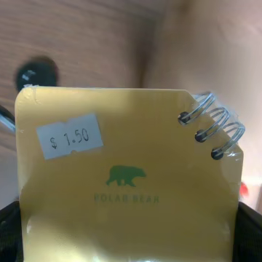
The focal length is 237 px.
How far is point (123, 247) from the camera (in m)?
0.085
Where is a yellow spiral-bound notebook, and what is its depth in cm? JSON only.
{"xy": [124, 167], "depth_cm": 8.1}
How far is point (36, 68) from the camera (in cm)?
27.6
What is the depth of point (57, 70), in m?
0.294
